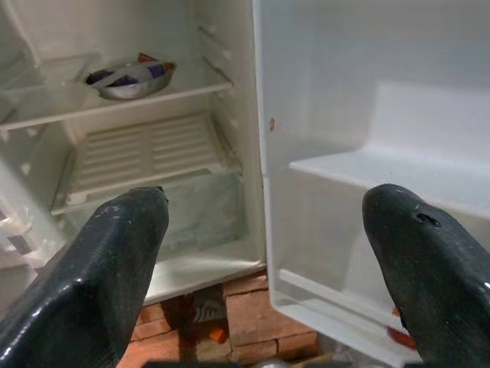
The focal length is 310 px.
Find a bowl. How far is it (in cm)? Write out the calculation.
Location: (132, 91)
Opposite edges: (104, 97), (171, 75)
Span in the image = √((171 − 104)² + (97 − 75)²) = 71 px
Actual span ≈ 12.4 cm
Depth = focal length × actual span ÷ span in the image = 310 × 12.4 ÷ 71 = 54.1 cm
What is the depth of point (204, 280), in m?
0.742
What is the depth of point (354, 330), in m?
0.556
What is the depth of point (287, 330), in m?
0.733
